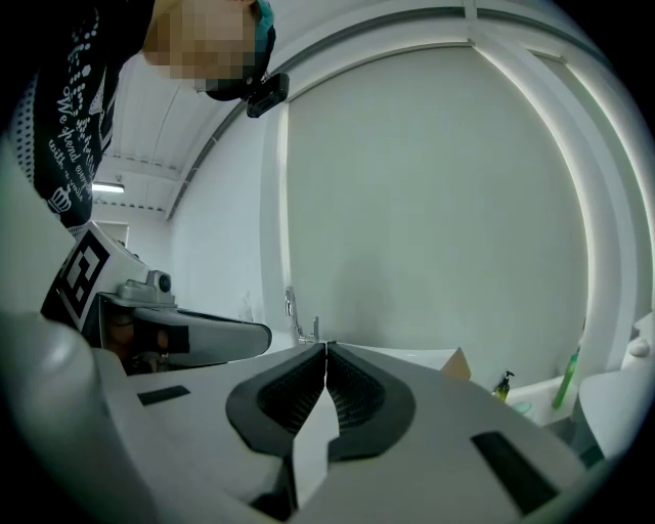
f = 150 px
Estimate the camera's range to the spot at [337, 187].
721 mm
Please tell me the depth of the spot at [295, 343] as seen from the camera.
506 mm
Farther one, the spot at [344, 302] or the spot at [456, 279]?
the spot at [344, 302]
